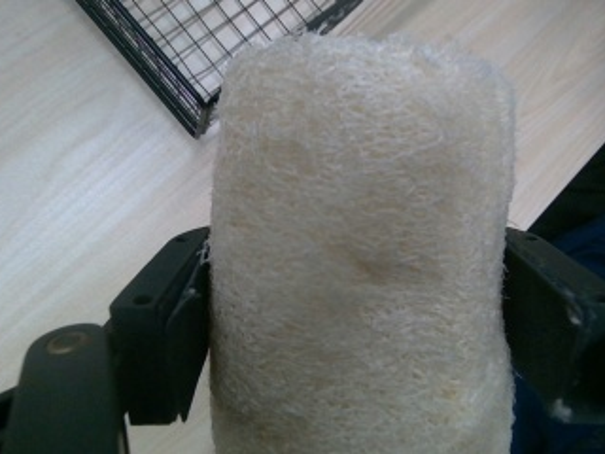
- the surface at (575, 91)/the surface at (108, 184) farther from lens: The surface at (575, 91)
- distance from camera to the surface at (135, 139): 231 mm
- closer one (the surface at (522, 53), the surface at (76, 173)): The surface at (76, 173)
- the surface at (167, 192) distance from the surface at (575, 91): 322 mm
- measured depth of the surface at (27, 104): 215 mm
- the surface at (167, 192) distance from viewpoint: 237 mm
